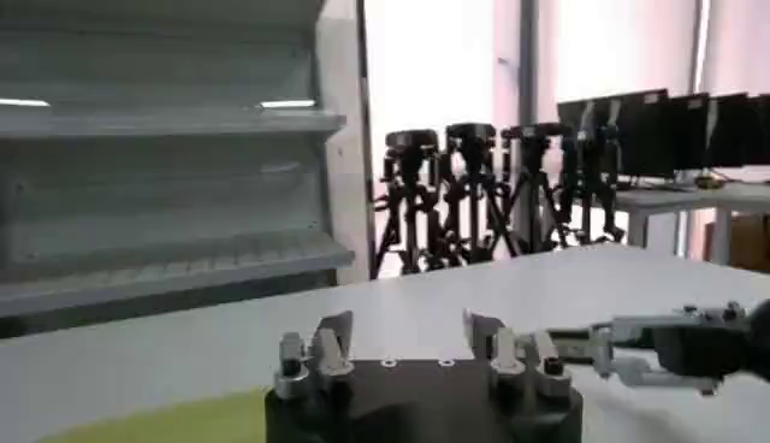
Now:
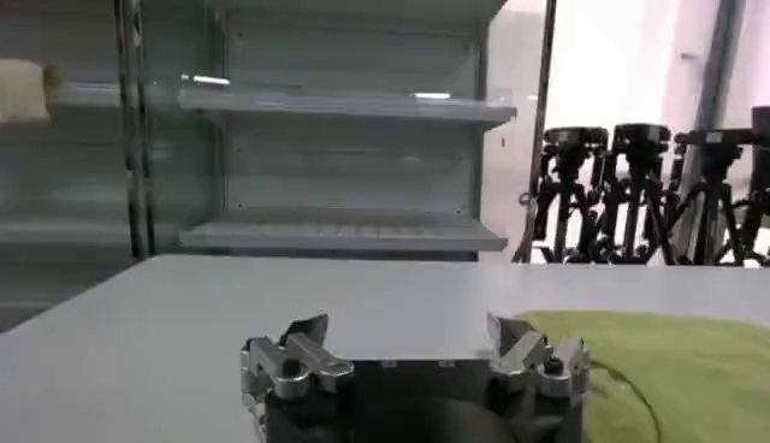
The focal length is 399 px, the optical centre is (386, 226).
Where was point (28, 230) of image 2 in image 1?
out of view
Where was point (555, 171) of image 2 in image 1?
[398, 175]
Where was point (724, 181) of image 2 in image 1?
[541, 169]
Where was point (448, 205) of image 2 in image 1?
[299, 221]
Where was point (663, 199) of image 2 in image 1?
[498, 190]
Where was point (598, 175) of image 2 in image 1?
[434, 175]
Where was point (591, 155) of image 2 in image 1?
[427, 157]
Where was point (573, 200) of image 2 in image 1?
[418, 201]
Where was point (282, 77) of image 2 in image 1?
[71, 94]
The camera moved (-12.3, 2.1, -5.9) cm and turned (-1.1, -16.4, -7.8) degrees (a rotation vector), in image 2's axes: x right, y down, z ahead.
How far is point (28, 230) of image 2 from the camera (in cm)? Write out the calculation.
Match in image 1: out of view, so can't triangulate
Depth ≈ 102.8 cm
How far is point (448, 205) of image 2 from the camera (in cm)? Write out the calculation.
Match in image 1: (299, 221)
Lens distortion: small
Corrected for the turn = (299, 221) rotated by (1.1, 16.4, 7.8) degrees = (416, 210)
Disparity in x = 416 − 448 = -32 px
Pixels from centre = 416 − 386 = 30 px
Depth = (focal length × move right − pixels from centre × move ahead) / disparity = (399 × (-12.3) − 30 × (-5.9)) / (-32) = (-4907.7 − (-177)) / (-32) = -4730.7 / (-32) = 147.8 cm
